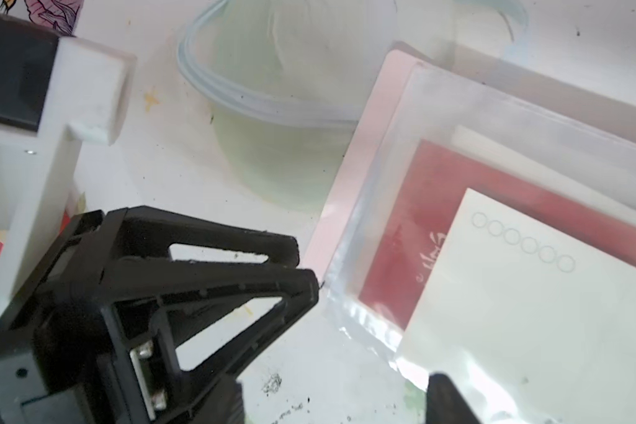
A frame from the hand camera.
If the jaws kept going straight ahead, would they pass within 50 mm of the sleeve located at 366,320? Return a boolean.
False

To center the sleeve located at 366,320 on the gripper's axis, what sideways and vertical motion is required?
Right 1.9 cm, down 10.4 cm.

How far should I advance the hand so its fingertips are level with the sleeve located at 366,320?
Approx. 11.8 cm.

